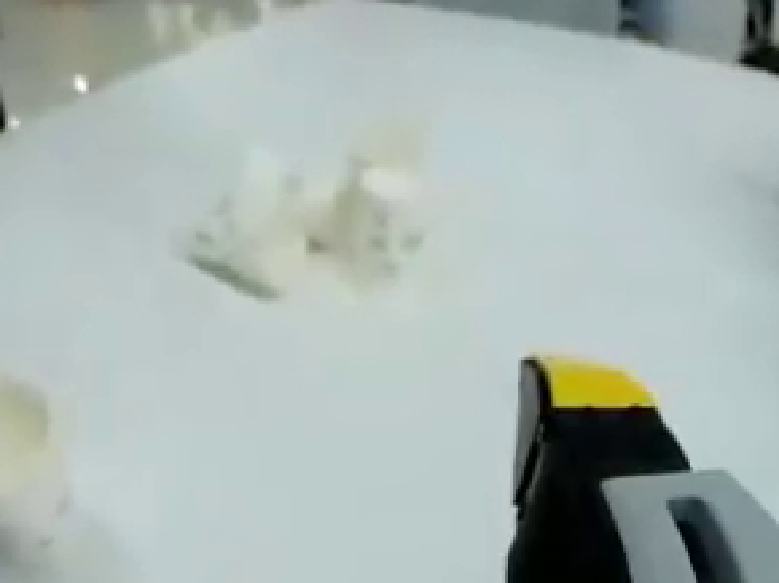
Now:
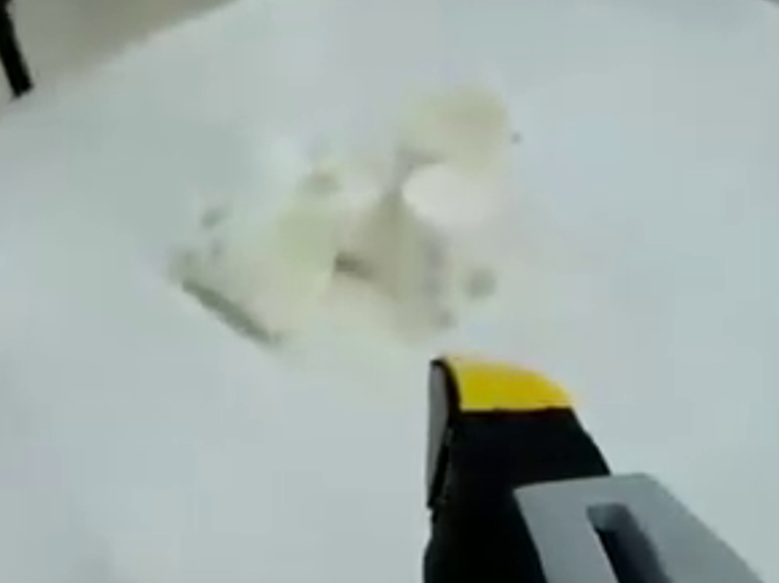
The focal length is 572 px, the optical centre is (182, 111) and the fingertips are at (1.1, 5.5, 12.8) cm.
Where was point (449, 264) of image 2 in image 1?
[392, 229]
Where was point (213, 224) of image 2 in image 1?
[224, 211]
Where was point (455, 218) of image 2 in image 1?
[397, 200]
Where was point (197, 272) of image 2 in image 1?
[205, 250]
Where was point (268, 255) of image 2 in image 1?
[267, 230]
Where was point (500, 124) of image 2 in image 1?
[425, 142]
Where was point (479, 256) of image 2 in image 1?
[413, 224]
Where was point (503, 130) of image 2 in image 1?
[427, 145]
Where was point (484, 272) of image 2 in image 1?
[416, 236]
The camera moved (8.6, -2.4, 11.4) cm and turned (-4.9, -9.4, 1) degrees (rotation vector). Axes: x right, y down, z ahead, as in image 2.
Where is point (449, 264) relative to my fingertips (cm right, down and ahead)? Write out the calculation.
In image 1: (392, 229)
Lens distortion: too large to triangulate
Depth by eye ≈ 24.1 cm
Right of the camera ≈ 12.5 cm
Down from the camera ≈ 7.2 cm
Offset = (right, down, depth) - fingertips = (12.5, 7.2, 24.1) - (1.1, 5.5, 12.8) = (11.4, 1.7, 11.3) cm
If I closed now, would that point be between the fingertips? no
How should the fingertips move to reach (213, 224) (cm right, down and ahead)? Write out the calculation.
In image 1: (224, 211)
Lens distortion: small
With the camera's turn undone = (224, 211) rotated by (4.9, 9.4, -1) degrees = (321, 161)
Disparity in x = 321 - 213 = 108 px
Pixels from centre = 321 - 182 = 139 px
Depth = (focal length · move right - pixels from centre · move ahead) / disparity = (572 · 8.6 - 139 · 11.4) / 108 = (4919.2 - 1584.6) / 108 = 3334.6 / 108 = 30.9 cm
Right of the camera = (x - centre x) · depth / focal length = (213 - 182) · 30.9 / 572 = 1.7 cm
Down from the camera = (y - centre y) · depth / focal length = (224 - 111) · 30.9 / 572 = 6.1 cm
Offset = (right, down, depth) - fingertips = (1.7, 6.1, 30.9) - (1.1, 5.5, 12.8) = (0.6, 0.6, 18.1) cm
If I closed now, would that point be between the fingertips? no
